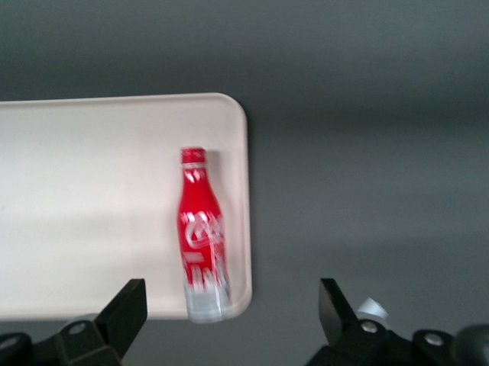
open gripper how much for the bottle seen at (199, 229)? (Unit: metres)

0.051 m

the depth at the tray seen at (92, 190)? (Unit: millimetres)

371 mm

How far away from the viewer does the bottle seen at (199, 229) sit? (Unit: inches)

12.8 in

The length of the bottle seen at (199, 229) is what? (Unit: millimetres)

199 mm

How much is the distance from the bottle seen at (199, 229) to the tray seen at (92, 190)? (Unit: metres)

0.157 m

